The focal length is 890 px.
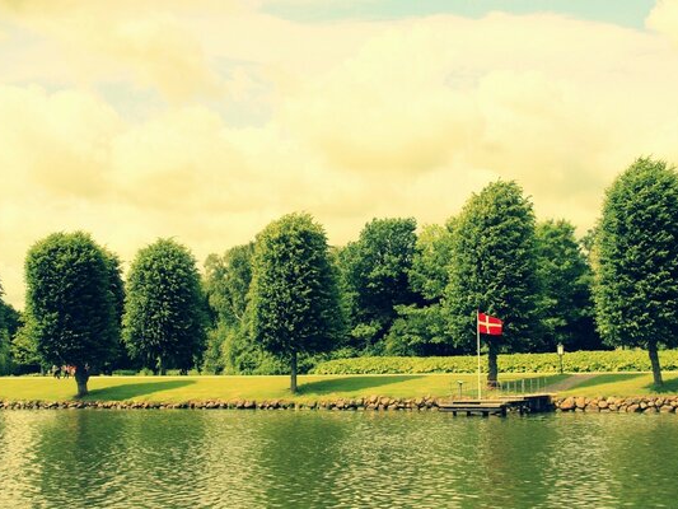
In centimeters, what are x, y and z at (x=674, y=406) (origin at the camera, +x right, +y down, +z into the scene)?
(2732, 1237, 7229)

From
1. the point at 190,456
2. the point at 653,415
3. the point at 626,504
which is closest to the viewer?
the point at 626,504

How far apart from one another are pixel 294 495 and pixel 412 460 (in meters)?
11.2

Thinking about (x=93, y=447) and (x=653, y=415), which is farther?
(x=653, y=415)

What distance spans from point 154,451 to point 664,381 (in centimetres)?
4707

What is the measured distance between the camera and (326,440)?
58383 mm

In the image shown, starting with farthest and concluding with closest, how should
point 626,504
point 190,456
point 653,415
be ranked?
point 653,415 → point 190,456 → point 626,504

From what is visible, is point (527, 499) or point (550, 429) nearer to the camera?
point (527, 499)

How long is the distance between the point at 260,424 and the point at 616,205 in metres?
36.9

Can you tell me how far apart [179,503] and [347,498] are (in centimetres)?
722

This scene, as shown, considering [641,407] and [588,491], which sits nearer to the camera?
[588,491]

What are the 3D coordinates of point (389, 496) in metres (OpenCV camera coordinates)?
(2.18, 10.37, 38.11)

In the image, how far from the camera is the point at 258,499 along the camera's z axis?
38653 millimetres

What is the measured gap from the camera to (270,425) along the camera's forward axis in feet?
230

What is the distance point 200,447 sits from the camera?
57.6m

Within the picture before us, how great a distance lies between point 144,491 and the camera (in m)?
41.7

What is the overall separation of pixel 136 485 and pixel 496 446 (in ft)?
71.6

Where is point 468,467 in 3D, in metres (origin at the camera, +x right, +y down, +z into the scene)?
(6.65, 10.92, 45.61)

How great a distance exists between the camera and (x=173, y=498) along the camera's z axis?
3965 cm

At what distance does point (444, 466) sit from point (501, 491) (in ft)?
25.6

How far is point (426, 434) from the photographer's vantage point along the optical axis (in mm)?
60424

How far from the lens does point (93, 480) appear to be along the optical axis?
45443 millimetres

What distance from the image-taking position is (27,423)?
79094 millimetres
